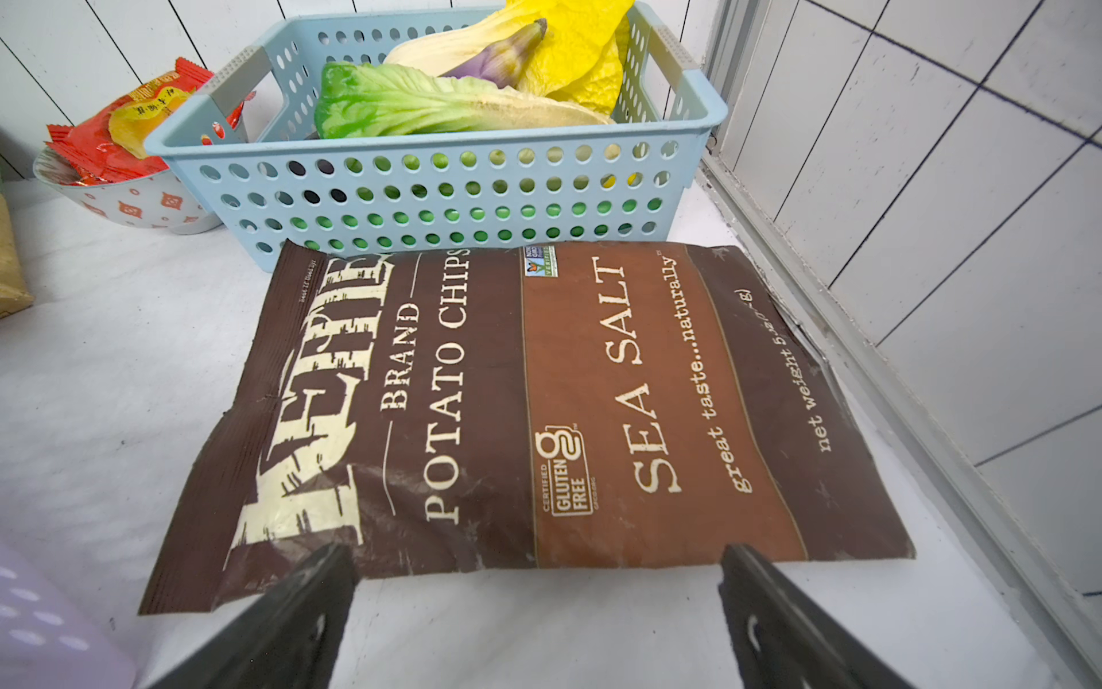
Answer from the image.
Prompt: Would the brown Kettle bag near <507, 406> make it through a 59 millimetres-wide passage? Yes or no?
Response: No

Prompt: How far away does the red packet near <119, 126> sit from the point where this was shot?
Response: Approximately 256 millimetres

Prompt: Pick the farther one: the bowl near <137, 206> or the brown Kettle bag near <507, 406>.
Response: The bowl

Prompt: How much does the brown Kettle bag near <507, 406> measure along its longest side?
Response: Approximately 295 millimetres

